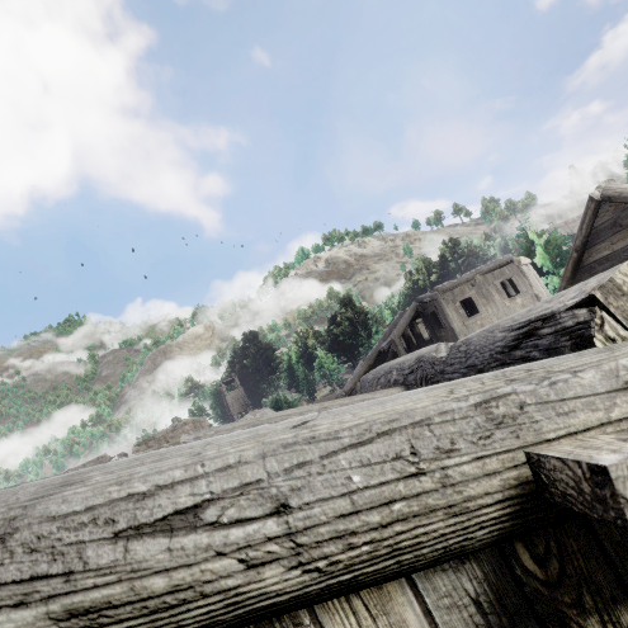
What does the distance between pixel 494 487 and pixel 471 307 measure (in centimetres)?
2226

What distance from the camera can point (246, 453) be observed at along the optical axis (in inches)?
37.0

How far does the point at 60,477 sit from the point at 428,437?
2.97ft

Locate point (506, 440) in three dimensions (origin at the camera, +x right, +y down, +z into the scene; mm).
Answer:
(461, 306, 934)

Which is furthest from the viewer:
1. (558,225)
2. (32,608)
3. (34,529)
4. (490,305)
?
(558,225)

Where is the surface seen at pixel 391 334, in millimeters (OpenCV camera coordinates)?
(4519, 1267, 23246)

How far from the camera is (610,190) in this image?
8803mm

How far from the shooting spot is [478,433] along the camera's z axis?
0.95 meters

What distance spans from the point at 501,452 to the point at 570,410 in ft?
0.73

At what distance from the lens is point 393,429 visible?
961 millimetres

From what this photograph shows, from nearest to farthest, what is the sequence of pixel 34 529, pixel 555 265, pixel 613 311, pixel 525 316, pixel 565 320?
pixel 34 529, pixel 613 311, pixel 565 320, pixel 525 316, pixel 555 265

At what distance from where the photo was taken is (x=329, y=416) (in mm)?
1067

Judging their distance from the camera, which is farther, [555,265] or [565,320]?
[555,265]

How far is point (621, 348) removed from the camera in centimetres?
117

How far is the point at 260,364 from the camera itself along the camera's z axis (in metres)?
76.3

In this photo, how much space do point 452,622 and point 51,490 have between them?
98 cm

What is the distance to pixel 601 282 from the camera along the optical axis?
50.8 inches

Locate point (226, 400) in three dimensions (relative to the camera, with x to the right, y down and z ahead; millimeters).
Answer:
(-15006, 15242, 70435)

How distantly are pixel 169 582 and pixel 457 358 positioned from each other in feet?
6.16

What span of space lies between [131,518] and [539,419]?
0.97 meters

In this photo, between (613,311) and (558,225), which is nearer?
(613,311)

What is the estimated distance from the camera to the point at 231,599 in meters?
0.82
